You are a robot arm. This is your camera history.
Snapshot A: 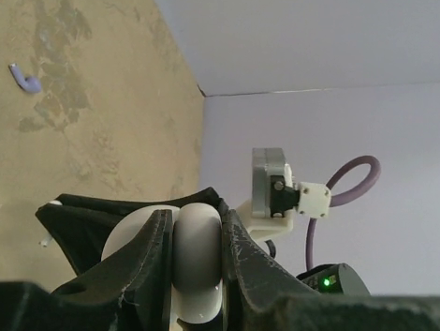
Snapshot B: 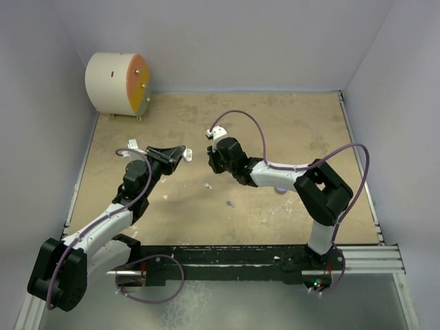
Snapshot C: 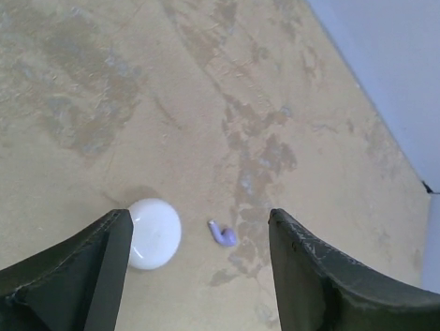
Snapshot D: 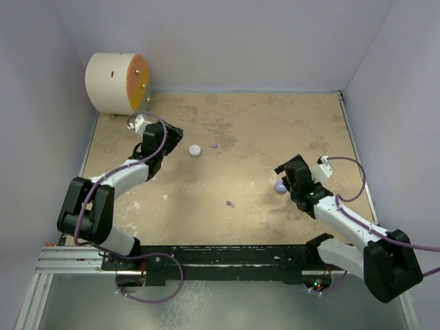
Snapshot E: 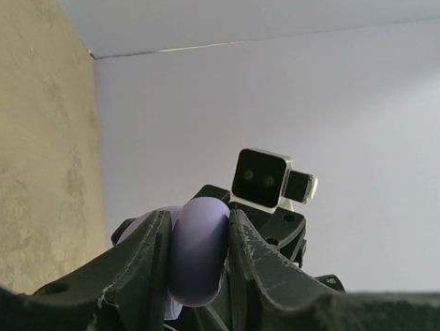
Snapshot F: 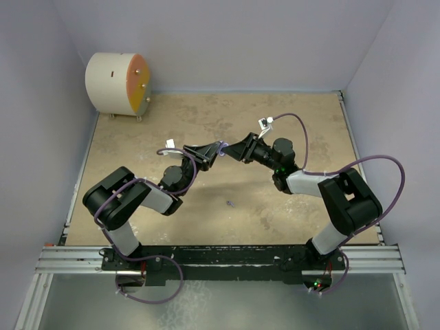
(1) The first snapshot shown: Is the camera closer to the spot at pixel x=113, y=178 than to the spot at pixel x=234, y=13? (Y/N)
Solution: Y.
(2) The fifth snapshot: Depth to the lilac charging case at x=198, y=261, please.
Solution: I'd say 5.0 inches.
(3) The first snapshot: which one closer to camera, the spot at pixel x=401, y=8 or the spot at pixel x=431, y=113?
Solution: It looks like the spot at pixel x=401, y=8 is nearer.
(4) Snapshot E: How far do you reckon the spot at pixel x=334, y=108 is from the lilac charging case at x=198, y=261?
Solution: That's roughly 29.6 inches.
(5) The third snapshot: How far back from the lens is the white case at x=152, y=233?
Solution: Looks like 9.9 inches.
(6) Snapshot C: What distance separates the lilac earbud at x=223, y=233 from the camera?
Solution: The camera is 12.8 inches from the lilac earbud at x=223, y=233.
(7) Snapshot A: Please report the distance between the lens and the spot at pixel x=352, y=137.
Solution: The depth is 34.7 inches.
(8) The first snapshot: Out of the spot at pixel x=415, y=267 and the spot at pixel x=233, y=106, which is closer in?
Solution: The spot at pixel x=415, y=267, I think.
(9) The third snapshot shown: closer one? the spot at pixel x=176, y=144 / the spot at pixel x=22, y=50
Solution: The spot at pixel x=22, y=50, I think.
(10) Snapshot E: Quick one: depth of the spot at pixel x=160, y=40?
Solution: Approximately 31.3 inches.
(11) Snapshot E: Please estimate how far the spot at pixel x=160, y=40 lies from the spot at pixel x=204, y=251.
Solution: Looks like 29.3 inches.
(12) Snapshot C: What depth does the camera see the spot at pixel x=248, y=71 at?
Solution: It's about 14.0 inches away.
